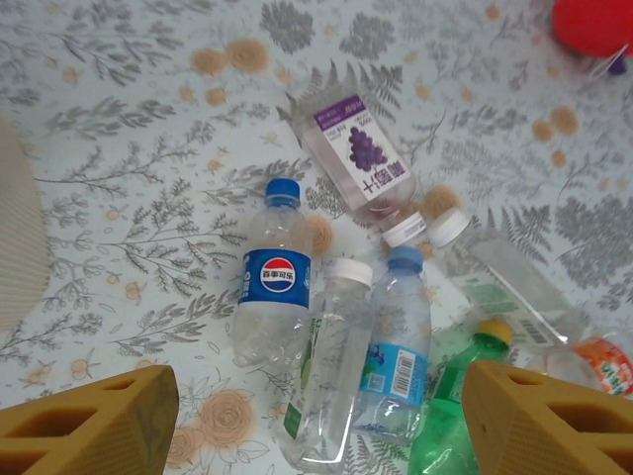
Operator: What gripper opening do I need for the blue-capped bottle at (394,373)? Roughly is fine. Reply in plain English.
Robot: My estimate is 4 cm.
Operator: What's the end-to-end length of the blue-capped bottle at (394,373)? Roughly is fine. Reply in plain English.
Robot: It measures roughly 16 cm.
Operator: Find the distance between the blue-capped bottle at (394,373) and the camera. Roughly is fine. Reply in plain English.
Robot: Approximately 28 cm.
Operator: In this picture, how far from the camera is the blue cap at (407,254)? Roughly is fine. Reply in plain English.
Robot: Close to 35 cm.
